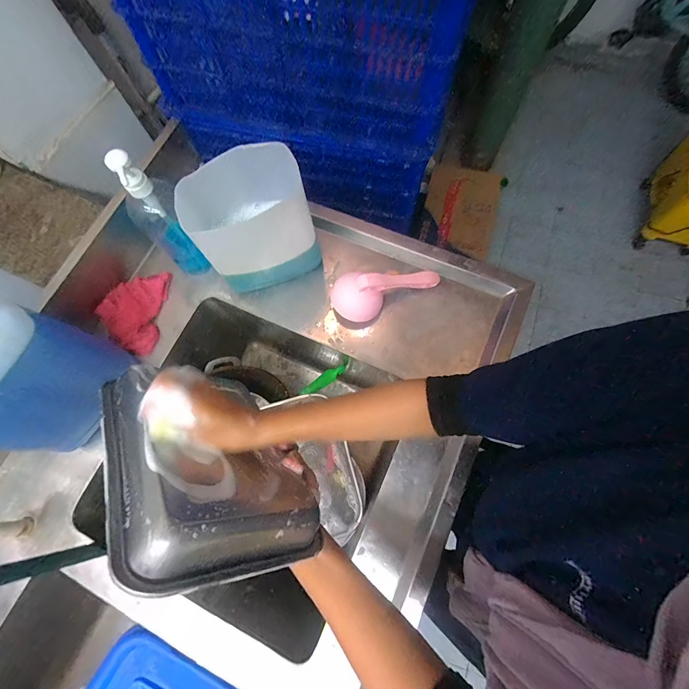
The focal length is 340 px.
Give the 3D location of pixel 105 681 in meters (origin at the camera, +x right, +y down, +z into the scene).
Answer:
(-0.356, 0.502, 0.503)

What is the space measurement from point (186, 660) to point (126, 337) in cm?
53.2

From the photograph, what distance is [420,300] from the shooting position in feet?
2.068

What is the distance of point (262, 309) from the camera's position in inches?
25.23

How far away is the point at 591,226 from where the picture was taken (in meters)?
0.499

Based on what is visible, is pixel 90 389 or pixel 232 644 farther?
pixel 90 389

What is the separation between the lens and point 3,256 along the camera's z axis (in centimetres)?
66.5

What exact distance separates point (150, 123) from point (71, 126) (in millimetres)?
351

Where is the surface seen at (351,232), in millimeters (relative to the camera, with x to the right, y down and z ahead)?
(14, -219, 664)

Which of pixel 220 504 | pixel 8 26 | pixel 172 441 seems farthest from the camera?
pixel 8 26

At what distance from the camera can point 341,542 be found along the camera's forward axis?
0.660 metres

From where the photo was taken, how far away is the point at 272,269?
59.5 centimetres

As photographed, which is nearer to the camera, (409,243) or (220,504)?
(220,504)

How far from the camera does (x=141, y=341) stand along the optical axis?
642 mm

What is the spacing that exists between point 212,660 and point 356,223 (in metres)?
0.748

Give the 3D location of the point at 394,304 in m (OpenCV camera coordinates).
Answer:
(0.094, -0.075, 0.628)

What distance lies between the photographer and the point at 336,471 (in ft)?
2.376

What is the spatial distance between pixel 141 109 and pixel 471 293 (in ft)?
3.650

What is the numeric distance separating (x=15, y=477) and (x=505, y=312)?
902 millimetres

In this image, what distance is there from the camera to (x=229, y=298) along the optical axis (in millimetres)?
648

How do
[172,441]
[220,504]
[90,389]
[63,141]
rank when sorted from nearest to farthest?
[220,504], [172,441], [90,389], [63,141]

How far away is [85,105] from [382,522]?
1.063m

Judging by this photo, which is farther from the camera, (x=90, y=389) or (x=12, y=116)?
(x=12, y=116)
